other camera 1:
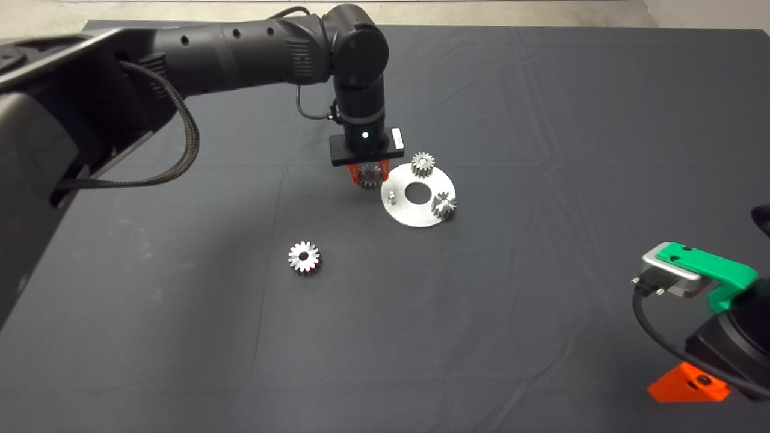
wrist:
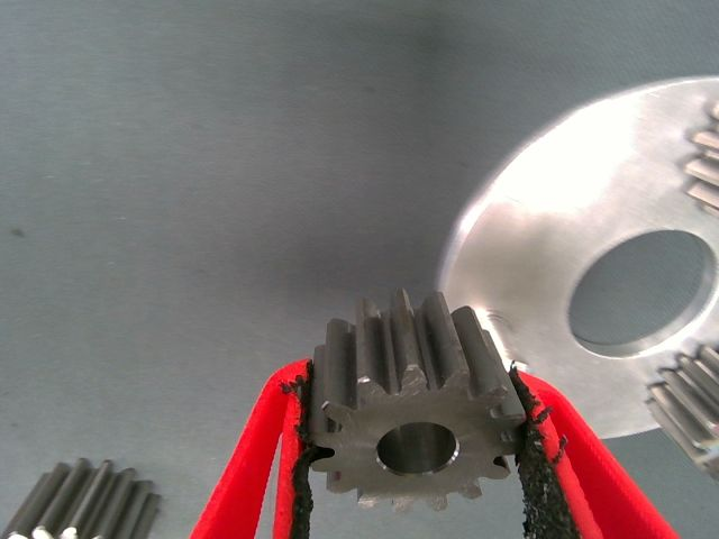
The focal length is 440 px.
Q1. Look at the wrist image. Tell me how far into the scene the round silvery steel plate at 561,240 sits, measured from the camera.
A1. 14.0 cm

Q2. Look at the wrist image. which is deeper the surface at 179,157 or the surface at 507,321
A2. The surface at 507,321

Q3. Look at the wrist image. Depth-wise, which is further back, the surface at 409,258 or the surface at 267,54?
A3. The surface at 409,258

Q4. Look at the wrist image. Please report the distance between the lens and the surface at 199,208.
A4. 13.5 cm

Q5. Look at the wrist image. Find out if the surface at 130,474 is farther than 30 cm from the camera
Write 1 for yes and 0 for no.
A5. 0

